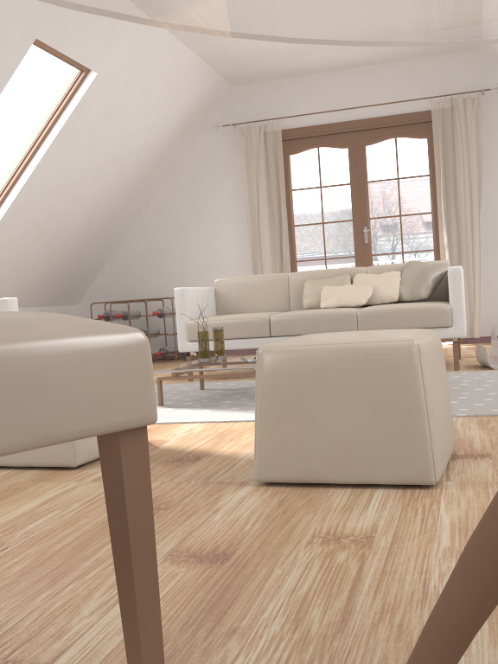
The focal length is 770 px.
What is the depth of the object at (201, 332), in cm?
425.3
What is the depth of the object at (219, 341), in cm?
434.8
